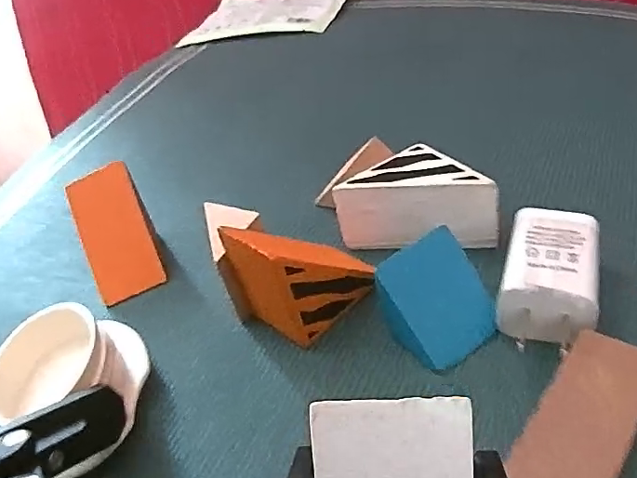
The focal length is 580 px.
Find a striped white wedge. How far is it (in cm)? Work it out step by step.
Pixel: (417, 205)
Edges: (332, 198), (498, 195)
Size in the image = sqrt((498 - 332)^2 + (198 - 195)^2) = 166 px
Actual size ≈ 5.9 cm
Distance = focal length * actual size / size in the image = 580 * 5.9 / 166 = 20.6 cm
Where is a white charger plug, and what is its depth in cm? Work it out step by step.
Pixel: (550, 265)
Edges: (502, 273), (599, 280)
Size in the image = sqrt((599 - 502)^2 + (280 - 273)^2) = 97 px
Actual size ≈ 3.0 cm
Distance = focal length * actual size / size in the image = 580 * 3.0 / 97 = 17.9 cm
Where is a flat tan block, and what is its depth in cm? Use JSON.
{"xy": [584, 429], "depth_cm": 14.1}
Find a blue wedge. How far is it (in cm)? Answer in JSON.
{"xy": [436, 308], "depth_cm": 17.7}
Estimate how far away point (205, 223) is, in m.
0.250
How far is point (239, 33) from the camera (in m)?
0.430
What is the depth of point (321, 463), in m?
0.102
